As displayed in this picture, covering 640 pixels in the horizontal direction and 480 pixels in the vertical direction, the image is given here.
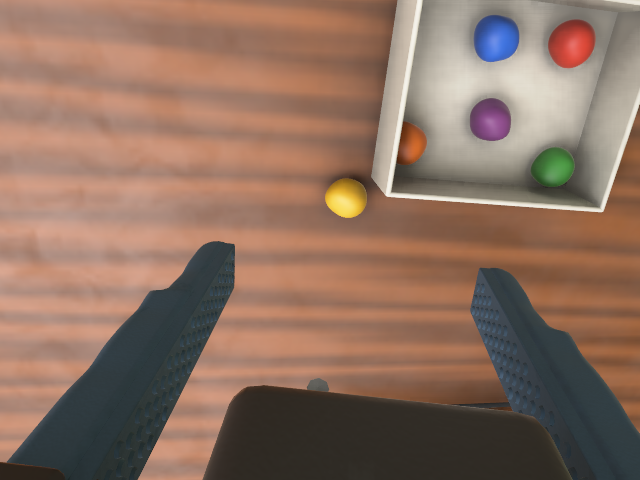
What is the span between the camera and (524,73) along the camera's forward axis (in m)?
0.287

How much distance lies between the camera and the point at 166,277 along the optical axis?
31.4 centimetres

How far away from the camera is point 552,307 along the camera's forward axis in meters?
0.356

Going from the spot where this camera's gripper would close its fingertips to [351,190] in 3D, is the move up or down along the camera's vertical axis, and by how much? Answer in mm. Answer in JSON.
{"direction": "up", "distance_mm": 41}

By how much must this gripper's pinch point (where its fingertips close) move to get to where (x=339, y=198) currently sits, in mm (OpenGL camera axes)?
(0, 37, -117)

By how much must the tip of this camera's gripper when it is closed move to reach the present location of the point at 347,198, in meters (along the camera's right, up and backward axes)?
(0.004, 0.036, -0.116)

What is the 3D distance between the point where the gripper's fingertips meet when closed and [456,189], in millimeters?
144

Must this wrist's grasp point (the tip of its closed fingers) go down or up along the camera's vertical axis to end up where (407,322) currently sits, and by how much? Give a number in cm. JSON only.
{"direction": "down", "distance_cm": 4.5}

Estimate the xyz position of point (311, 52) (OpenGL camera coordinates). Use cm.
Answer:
(-0.5, 10.3, -27.2)

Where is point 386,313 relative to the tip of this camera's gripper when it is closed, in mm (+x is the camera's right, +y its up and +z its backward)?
(35, -38, -174)

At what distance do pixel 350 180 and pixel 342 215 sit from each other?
2.1 cm

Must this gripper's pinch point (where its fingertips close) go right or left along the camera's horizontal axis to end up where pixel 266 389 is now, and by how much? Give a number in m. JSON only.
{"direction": "left", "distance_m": 0.017}

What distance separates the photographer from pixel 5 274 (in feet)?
0.989

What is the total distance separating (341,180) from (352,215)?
2.2cm

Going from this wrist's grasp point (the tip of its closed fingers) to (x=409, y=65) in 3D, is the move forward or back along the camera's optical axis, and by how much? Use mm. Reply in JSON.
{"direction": "forward", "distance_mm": 74}

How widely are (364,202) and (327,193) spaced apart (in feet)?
0.073

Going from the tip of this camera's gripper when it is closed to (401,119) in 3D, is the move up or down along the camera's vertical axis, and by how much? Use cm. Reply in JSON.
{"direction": "up", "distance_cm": 7.4}

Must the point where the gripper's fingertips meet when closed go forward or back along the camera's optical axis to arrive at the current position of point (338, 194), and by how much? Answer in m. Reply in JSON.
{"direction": "forward", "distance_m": 0.117}

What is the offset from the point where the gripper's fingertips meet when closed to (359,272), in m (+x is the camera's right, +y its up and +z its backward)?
(0.015, -0.009, -0.160)

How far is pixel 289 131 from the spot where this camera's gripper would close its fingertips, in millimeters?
145
